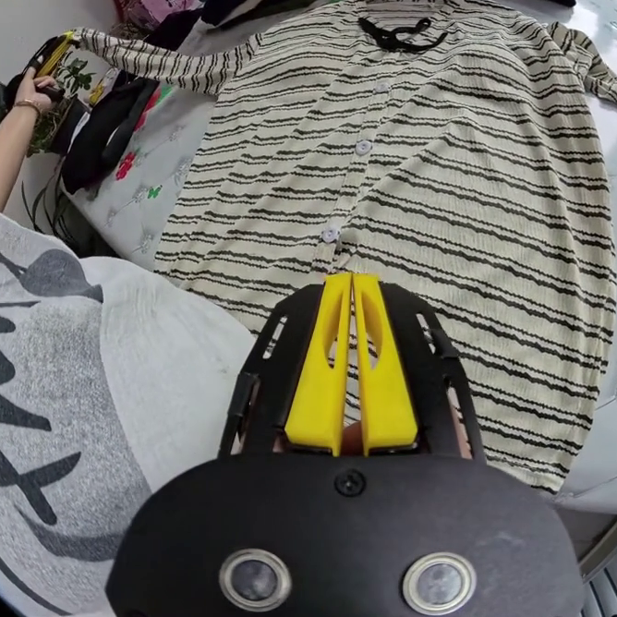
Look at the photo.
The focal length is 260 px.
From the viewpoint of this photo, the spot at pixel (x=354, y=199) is 23 cm away.
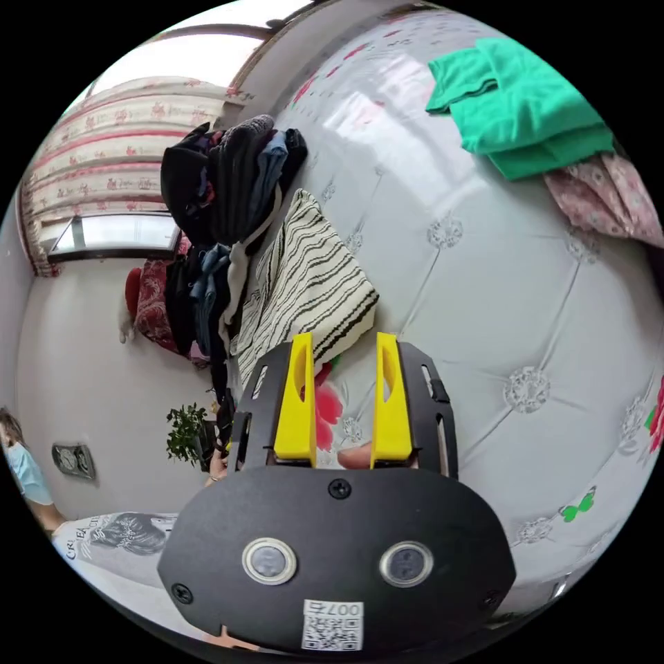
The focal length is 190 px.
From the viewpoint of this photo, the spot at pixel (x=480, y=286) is 11 cm away.
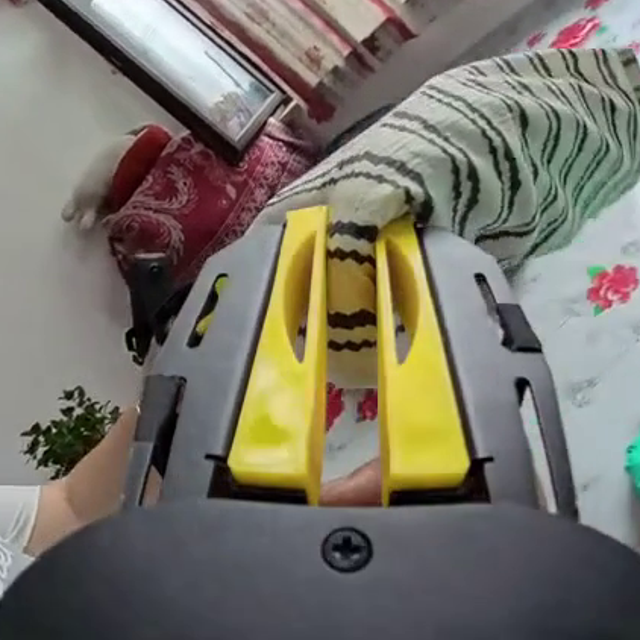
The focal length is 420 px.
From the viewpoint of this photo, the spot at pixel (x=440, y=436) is 7 cm away.
